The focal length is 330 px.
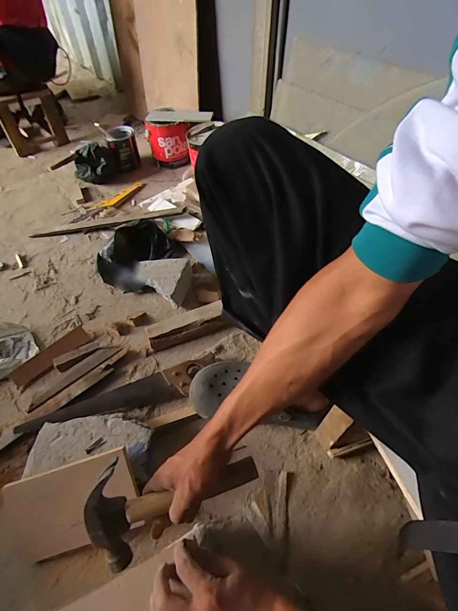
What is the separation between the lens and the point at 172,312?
32.05 inches

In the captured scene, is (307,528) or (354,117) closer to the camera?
(307,528)

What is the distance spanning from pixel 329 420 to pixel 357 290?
335 millimetres

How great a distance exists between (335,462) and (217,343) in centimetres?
33.8

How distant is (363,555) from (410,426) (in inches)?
13.07

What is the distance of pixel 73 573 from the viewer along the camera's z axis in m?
0.515

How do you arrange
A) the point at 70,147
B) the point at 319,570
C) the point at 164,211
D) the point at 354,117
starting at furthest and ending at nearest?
the point at 70,147 → the point at 164,211 → the point at 354,117 → the point at 319,570

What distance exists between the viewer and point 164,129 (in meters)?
1.106

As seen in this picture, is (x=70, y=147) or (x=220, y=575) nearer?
(x=220, y=575)

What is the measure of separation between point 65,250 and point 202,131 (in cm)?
56.8

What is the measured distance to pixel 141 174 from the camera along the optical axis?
3.897 feet

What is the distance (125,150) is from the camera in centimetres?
115.1

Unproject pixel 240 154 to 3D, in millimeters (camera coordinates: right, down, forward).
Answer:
(11, -151, 326)

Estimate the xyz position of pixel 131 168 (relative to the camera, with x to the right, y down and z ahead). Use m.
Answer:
(-0.351, -0.493, 1.178)

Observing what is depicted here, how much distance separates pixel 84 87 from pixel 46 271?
1.233m

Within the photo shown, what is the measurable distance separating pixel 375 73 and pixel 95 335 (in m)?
0.890

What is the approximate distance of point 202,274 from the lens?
2.936 feet

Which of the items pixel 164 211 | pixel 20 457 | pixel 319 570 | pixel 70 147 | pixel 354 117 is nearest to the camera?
pixel 319 570

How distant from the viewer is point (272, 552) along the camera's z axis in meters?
0.516

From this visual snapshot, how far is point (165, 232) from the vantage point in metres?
0.947

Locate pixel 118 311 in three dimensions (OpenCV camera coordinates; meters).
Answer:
(-0.280, 0.015, 0.824)

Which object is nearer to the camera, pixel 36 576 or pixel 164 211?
pixel 36 576

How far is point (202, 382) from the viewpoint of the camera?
1.999 ft
